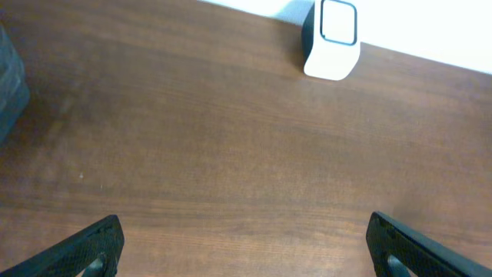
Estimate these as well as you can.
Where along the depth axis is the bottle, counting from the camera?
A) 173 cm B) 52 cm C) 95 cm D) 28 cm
D
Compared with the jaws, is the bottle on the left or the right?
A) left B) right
A
